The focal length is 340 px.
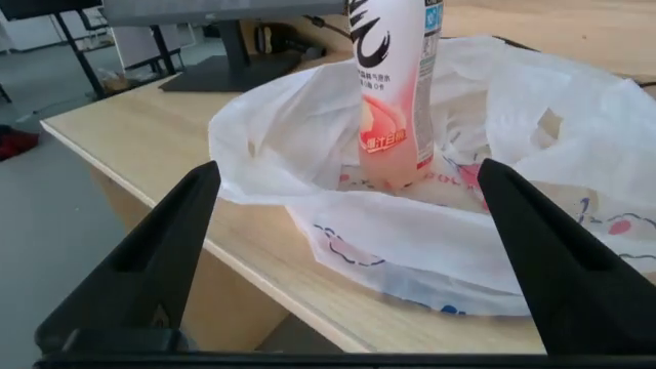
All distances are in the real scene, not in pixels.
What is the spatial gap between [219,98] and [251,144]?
308 mm

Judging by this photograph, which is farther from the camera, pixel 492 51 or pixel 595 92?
pixel 492 51

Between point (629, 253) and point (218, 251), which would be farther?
point (218, 251)

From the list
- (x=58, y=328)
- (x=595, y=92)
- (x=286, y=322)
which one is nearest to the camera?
(x=58, y=328)

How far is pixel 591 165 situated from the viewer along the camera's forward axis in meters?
0.221

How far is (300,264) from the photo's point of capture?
0.827 feet

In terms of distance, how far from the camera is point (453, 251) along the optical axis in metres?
0.205

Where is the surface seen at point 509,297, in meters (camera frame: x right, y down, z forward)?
(0.105, 0.066, 0.192)

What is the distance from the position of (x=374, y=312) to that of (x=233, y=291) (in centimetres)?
92.1

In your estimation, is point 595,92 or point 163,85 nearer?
point 595,92

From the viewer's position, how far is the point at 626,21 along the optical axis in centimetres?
42.4

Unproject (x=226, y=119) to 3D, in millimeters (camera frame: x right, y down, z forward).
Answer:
(-89, -57, 304)

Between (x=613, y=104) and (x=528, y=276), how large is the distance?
0.193 m

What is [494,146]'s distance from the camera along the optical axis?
0.274 m

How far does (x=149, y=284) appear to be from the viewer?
72mm

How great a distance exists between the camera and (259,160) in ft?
0.979

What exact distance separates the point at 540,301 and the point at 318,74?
299mm

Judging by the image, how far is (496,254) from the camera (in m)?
0.198

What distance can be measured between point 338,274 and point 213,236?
0.119m

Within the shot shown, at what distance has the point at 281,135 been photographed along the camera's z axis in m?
0.331

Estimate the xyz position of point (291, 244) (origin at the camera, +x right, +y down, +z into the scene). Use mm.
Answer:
(-27, 49, 270)

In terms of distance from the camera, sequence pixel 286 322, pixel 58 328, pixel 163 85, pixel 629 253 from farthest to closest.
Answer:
1. pixel 286 322
2. pixel 163 85
3. pixel 629 253
4. pixel 58 328

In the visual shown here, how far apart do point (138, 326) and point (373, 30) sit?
0.225 metres
